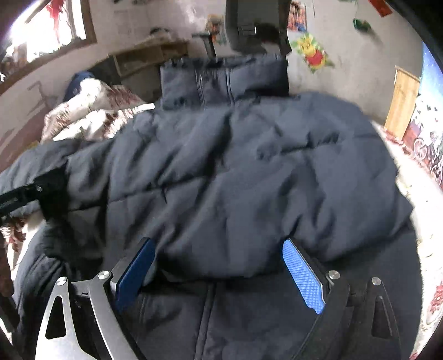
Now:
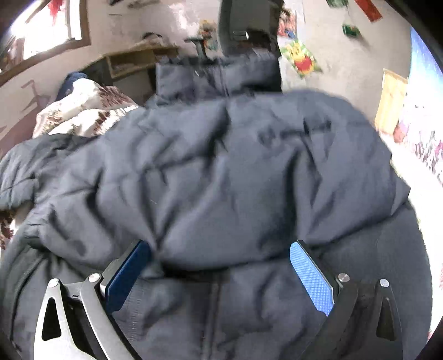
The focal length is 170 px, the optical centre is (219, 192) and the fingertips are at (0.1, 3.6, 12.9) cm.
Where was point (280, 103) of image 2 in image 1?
[284, 112]
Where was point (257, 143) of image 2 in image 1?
[257, 159]
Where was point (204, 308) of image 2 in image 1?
[199, 316]
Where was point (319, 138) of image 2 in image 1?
[323, 153]
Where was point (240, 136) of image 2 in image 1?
[241, 150]
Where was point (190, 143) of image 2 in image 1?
[190, 160]
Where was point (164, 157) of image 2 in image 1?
[164, 175]
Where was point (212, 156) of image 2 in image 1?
[211, 174]
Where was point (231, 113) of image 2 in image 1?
[233, 124]
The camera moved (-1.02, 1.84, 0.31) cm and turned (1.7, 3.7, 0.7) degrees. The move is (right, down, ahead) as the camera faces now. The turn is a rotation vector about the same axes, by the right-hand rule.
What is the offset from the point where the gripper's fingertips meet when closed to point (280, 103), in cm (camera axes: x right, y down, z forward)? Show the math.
Same point in image 1: (284, 112)
Lens distortion: too large to triangulate
Estimated depth ≈ 17.8 cm
Right of the camera ≈ 7.4 cm
Down from the camera ≈ -10.8 cm
From the fingertips = (right, down, depth) - fingertips = (7.4, -10.8, 17.8) - (0.1, 3.6, 12.9) = (7.3, -14.4, 4.9) cm
Is that point where the fingertips would close? no
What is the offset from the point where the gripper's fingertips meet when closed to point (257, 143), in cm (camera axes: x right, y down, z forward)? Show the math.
Same point in image 1: (257, 159)
Lens distortion: small
With the camera's turn undone = (257, 159) rotated by (-1.7, -3.7, -0.7) degrees = (245, 164)
Parallax in y = 164 - 143 = 21 px
Pixels from centre = 164 - 192 = -28 px
Depth = (focal length * move down - pixels from centre * move ahead) / parallax = (170 * 1.84 - (-28) * 0.31) / 21 = (312.8 - (-8.68)) / 21 = 321.48 / 21 = 15.3 cm
Right of the camera ≈ 3.6 cm
Down from the camera ≈ -4.6 cm
From the fingertips = (right, down, depth) - fingertips = (3.6, -4.6, 15.3) - (0.1, 3.6, 12.9) = (3.5, -8.2, 2.4) cm
Is that point where the fingertips would close? no
